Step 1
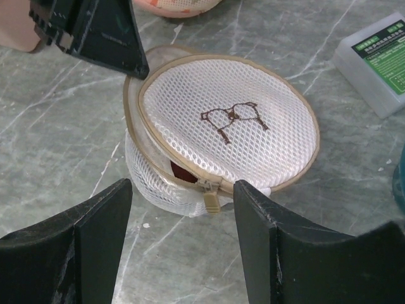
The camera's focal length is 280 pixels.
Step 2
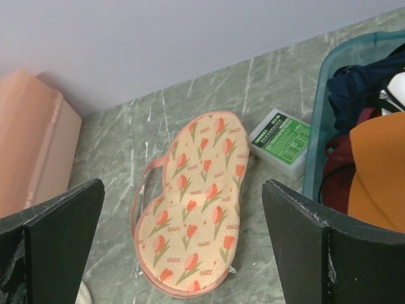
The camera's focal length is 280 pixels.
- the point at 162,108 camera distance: 0.682 metres.
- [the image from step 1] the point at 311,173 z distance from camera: 0.334 metres.
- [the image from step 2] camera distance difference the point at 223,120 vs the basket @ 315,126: 0.097 metres.
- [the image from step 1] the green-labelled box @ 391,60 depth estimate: 0.325 metres.
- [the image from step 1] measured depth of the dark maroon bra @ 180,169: 0.212 metres.
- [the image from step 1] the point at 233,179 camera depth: 0.203 metres.
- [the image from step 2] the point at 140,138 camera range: 0.653 metres.
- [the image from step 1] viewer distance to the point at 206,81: 0.258 metres.
